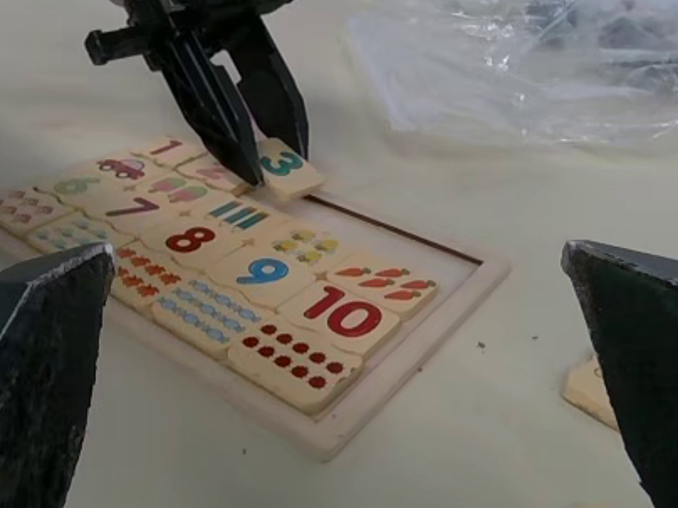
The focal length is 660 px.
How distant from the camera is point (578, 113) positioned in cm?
43.0

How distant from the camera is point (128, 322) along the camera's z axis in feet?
0.701

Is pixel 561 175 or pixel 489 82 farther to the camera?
pixel 489 82

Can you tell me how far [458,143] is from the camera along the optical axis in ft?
1.261

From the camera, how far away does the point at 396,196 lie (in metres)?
0.320

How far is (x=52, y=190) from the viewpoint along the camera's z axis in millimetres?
285

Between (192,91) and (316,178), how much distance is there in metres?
0.069

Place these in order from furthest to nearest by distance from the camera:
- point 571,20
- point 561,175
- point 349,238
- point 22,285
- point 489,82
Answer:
point 571,20 > point 489,82 > point 561,175 > point 349,238 > point 22,285

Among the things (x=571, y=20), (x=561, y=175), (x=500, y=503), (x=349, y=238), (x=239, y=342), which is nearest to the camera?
(x=500, y=503)

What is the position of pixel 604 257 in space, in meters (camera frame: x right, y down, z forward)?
(0.037, 0.000, 0.096)

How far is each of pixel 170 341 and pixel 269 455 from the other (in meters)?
0.054

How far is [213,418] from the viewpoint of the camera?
18.4 centimetres

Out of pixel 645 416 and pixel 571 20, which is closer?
pixel 645 416

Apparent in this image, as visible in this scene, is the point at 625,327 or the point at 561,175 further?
the point at 561,175

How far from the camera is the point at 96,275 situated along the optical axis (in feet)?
0.312

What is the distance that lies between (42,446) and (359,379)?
13.5cm

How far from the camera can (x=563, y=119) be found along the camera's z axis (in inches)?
16.32

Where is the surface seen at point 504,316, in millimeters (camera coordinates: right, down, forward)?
(59, 22, 242)

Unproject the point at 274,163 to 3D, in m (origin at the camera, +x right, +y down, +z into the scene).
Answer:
(-0.030, -0.042, 0.300)

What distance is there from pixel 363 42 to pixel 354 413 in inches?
16.64

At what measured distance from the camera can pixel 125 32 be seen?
0.916 ft

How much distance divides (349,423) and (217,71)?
0.172 meters
